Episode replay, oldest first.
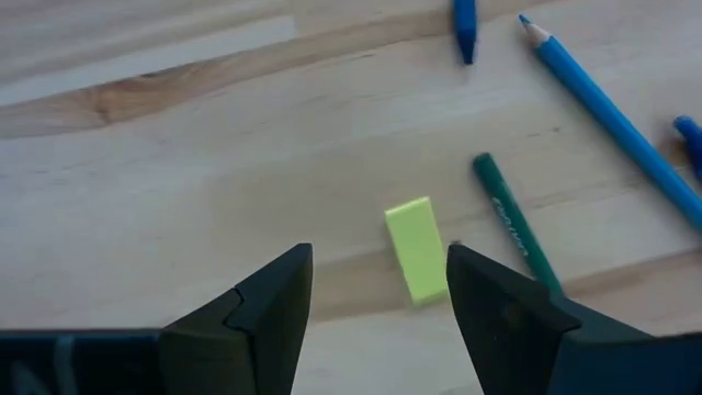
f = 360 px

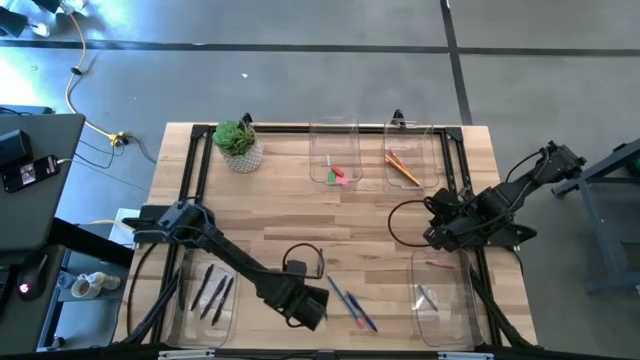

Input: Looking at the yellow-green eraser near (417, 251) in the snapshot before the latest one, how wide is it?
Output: 2.2 cm
